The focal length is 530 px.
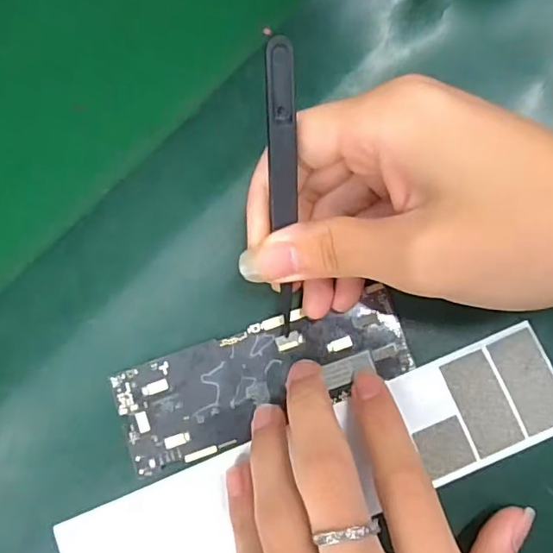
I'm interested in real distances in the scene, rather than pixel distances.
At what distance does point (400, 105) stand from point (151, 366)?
14.6 centimetres

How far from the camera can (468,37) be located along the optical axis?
238 mm

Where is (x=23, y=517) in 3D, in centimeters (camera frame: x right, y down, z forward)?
(-10.9, 10.4, 23.0)

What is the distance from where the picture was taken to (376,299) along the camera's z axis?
22.9cm

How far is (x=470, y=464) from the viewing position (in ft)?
0.71

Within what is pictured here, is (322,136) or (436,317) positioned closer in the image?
(322,136)

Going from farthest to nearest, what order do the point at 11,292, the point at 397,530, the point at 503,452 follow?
the point at 11,292 > the point at 503,452 > the point at 397,530

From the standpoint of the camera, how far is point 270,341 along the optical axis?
0.23 metres

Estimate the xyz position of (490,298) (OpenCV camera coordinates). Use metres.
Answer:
(0.067, 0.007, 0.166)

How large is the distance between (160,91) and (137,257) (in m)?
0.09

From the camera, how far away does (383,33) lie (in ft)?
0.78

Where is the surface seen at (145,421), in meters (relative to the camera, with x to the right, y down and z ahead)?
(-0.056, 0.062, 0.227)

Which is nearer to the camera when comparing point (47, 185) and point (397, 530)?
point (397, 530)

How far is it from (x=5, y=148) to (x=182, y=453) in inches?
6.63

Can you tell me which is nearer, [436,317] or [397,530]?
[397,530]

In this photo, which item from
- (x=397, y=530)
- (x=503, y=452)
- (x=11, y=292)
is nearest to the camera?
(x=397, y=530)

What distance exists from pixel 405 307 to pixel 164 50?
6.66 inches

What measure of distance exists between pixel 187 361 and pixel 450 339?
113 millimetres

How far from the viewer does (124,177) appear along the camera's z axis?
0.798ft

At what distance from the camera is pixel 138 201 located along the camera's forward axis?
0.786 feet

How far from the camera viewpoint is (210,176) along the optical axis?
0.24 meters

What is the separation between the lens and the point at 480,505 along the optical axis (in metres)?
0.22

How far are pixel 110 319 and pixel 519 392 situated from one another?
6.97 inches
